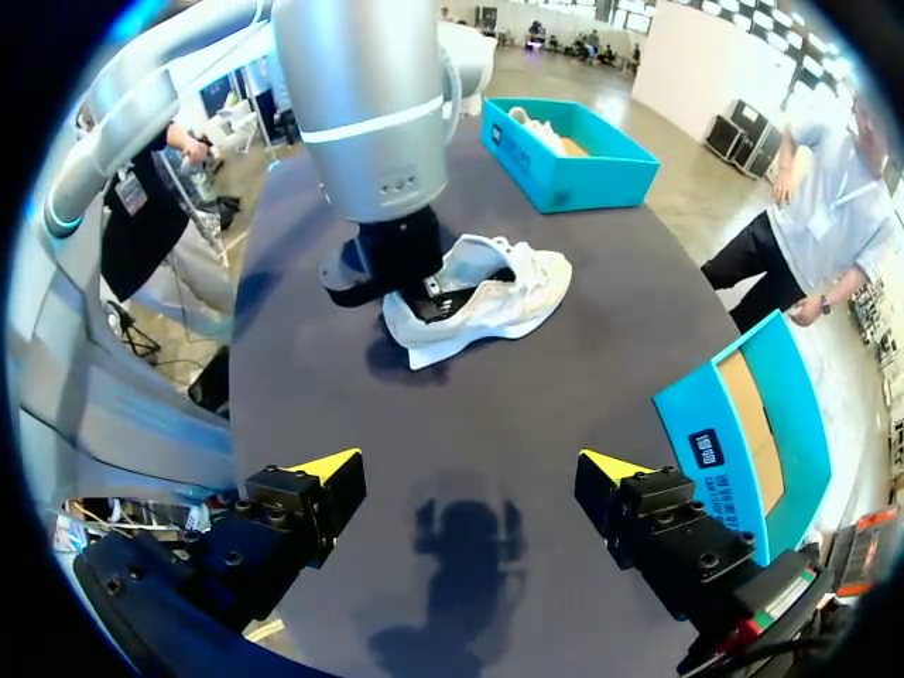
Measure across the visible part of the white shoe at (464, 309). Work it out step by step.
Real span ≈ 22.8 cm
Endpoints: (408, 354), (538, 250)
Apparent span = √((538 − 408)² + (354 − 250)²) = 166 px
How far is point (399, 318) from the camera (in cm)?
33.4
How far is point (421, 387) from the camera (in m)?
0.393
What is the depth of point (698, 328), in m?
0.455
